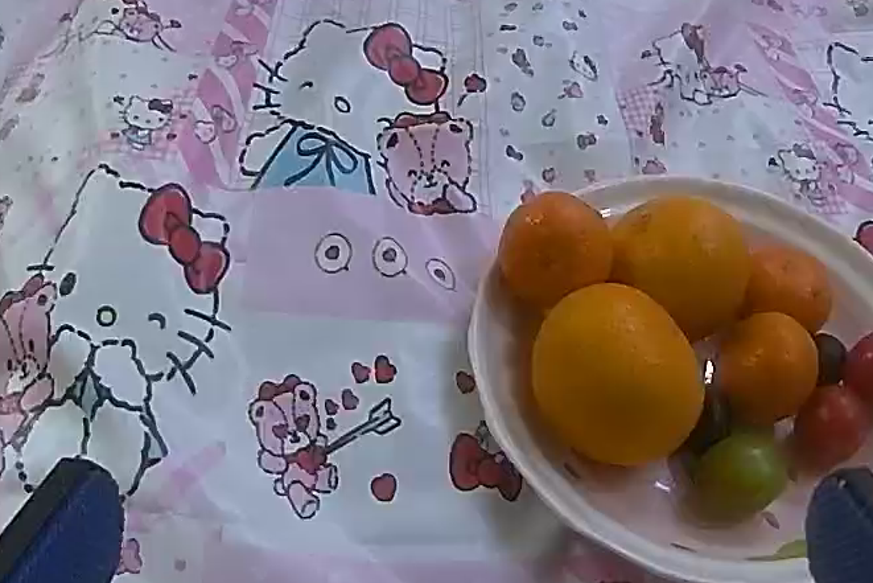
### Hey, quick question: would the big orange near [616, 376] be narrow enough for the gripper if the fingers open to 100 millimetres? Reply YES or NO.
YES

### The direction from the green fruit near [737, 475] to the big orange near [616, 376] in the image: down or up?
Up

